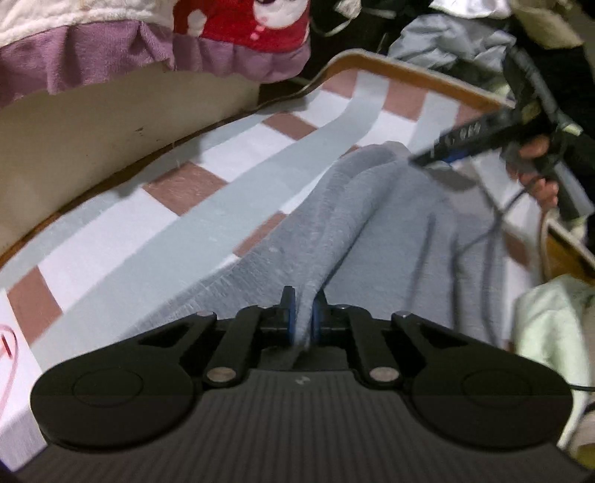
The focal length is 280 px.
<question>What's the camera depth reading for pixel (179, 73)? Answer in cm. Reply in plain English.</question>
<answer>The camera is 26.3 centimeters from pixel (179, 73).</answer>
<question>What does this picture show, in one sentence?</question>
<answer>A black gripper holds part of a grey piece of fabric on a striped and checked surface, while a hand holds another dark gripper-like device near the fabric's far end.</answer>
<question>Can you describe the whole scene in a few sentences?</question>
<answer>A grey cloth lies on a surface patterned with brown, white and grey-blue blocks and stripes, with a black gripper pinching it in the foreground. At the upper right, a hand holds a dark device with a cable against the cloth. Purple and red fabric hangs over a pale edge at the upper left, and more crumpled fabrics lie around the right side.</answer>
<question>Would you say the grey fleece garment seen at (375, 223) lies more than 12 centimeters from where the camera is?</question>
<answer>Yep.</answer>
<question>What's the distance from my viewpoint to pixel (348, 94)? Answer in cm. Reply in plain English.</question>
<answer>Estimated at 46.9 centimeters.</answer>
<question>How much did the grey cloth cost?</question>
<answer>The photo doesn't show its price, so I can't tell.</answer>
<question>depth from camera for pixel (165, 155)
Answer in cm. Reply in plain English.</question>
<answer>About 30.1 centimeters.</answer>
